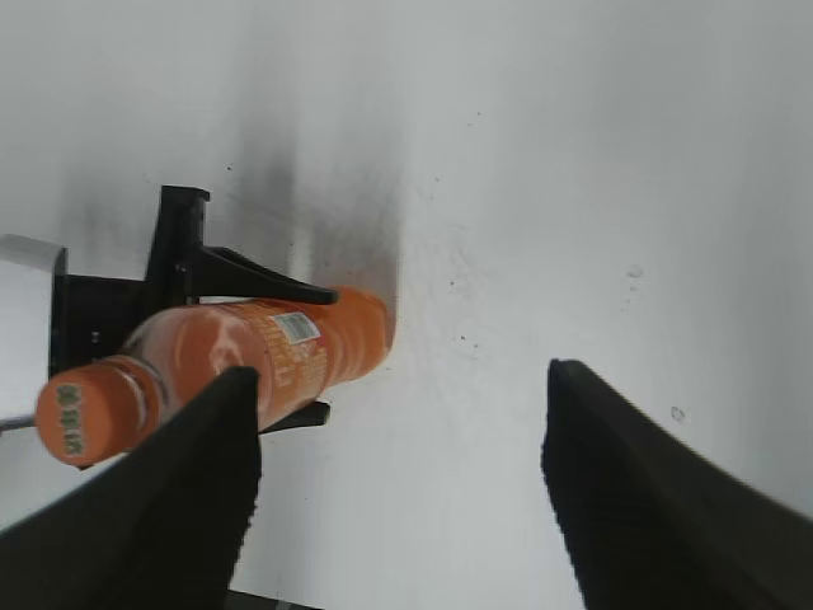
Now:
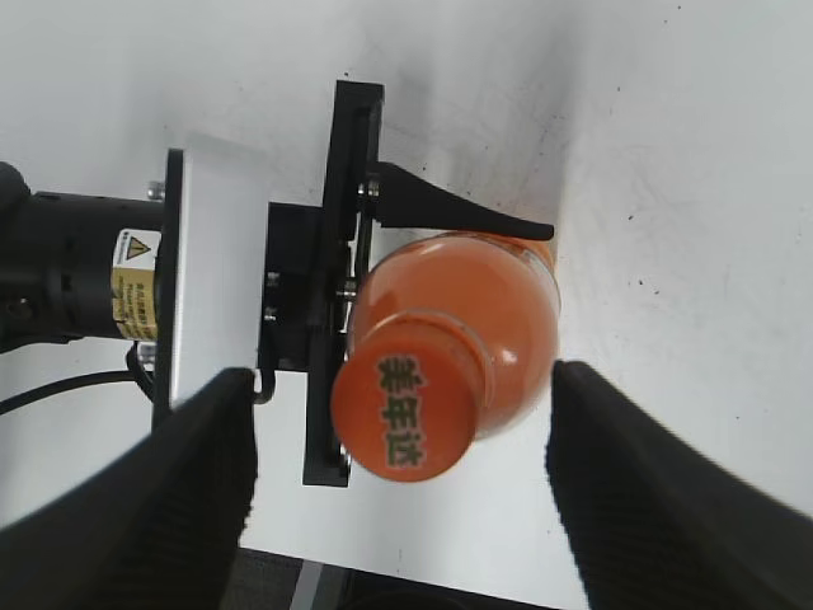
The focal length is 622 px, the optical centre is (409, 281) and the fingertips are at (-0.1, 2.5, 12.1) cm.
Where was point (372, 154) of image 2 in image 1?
[195, 239]
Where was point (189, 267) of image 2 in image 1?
out of view
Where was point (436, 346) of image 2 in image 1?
[94, 378]
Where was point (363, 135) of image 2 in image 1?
[187, 225]
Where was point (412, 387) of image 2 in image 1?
[75, 404]
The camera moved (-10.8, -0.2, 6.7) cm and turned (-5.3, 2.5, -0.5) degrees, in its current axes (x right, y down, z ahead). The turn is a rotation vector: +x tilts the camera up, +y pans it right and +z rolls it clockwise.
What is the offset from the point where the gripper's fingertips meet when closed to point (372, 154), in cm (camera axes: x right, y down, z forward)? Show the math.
Match in image 1: (195, 239)
Lens distortion: small
Without the rotation = (195, 239) rotated by (5.3, -2.5, 0.5) degrees = (162, 177)
Parallax in x = 162 - 372 = -210 px
Pixels from centre = 162 - 409 = -247 px
Depth = (focal length * move right - pixels from centre * move ahead) / parallax = (622 * (-10.8) - (-247) * 6.7) / (-210) = (-6717.6 - (-1654.9)) / (-210) = -5062.7 / (-210) = 24.1 cm
Right of the camera = (x - centre x) * depth / focal length = (372 - 409) * 24.1 / 622 = -1.4 cm
Down from the camera = (y - centre y) * depth / focal length = (154 - 281) * 24.1 / 622 = -4.9 cm
From the fingertips = (right, down, depth) - fingertips = (-1.4, -4.9, 24.1) - (-0.1, 2.5, 12.1) = (-1.3, -7.4, 12.0) cm
Between the fingers? no
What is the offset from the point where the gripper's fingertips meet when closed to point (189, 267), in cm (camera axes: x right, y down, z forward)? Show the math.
Match in image 1: out of view, so can't triangulate
Depth: about 15.7 cm
Right of the camera = (x - centre x) * depth / focal length = (189 - 409) * 15.7 / 622 = -5.6 cm
Down from the camera = (y - centre y) * depth / focal length = (267 - 281) * 15.7 / 622 = -0.4 cm
From the fingertips = (right, down, depth) - fingertips = (-5.6, -0.4, 15.7) - (-0.1, 2.5, 12.1) = (-5.5, -2.9, 3.6) cm
Between the fingers? no
